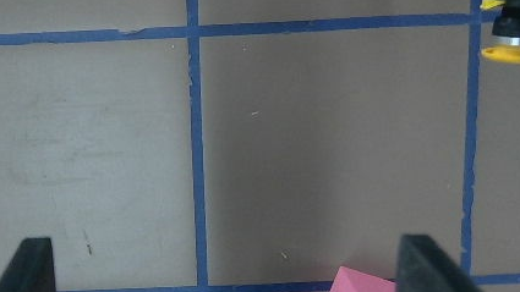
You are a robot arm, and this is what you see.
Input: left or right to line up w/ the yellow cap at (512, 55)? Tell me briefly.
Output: That's right.
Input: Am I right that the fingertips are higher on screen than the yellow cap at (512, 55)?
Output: No.
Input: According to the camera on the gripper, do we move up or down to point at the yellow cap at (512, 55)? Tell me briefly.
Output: Up, in the camera frame.
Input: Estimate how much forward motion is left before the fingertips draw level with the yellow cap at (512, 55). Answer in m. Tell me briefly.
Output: 0.214m from the fingertips.
